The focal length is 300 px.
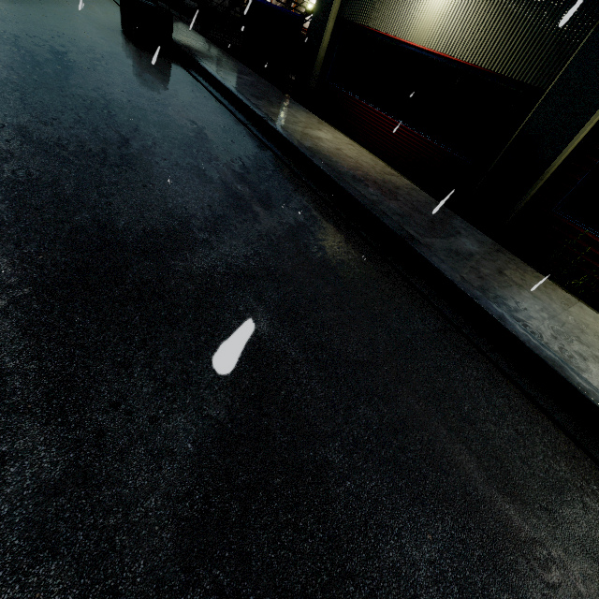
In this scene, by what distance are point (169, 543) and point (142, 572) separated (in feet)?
0.47

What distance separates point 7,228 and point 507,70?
8561mm

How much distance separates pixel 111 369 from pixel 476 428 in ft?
10.0

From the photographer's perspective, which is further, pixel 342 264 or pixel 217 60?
pixel 217 60

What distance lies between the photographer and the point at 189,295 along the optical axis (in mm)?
2754

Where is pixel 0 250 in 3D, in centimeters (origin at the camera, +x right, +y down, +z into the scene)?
(-243, -40, 244)

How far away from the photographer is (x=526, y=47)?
576 cm

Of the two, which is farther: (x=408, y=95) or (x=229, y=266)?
(x=408, y=95)

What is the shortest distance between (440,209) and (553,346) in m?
3.84

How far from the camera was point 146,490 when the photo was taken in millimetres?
1634

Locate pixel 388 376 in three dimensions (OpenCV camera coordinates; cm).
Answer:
(85, 73, 284)

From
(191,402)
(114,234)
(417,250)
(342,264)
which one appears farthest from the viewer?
(417,250)

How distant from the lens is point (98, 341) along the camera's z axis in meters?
2.15

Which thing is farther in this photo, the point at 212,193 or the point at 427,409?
the point at 212,193

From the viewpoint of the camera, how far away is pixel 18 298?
2191mm

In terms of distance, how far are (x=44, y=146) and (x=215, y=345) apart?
11.9ft

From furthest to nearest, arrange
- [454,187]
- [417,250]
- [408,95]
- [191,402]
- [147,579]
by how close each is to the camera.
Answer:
1. [408,95]
2. [454,187]
3. [417,250]
4. [191,402]
5. [147,579]

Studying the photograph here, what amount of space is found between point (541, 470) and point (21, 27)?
12.5 m

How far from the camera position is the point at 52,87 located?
514 centimetres

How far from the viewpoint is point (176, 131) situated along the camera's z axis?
18.2 ft

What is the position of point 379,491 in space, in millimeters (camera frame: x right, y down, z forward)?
(544, 1308, 2037)

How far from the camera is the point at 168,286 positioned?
2.74 meters

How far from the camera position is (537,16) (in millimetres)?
5562
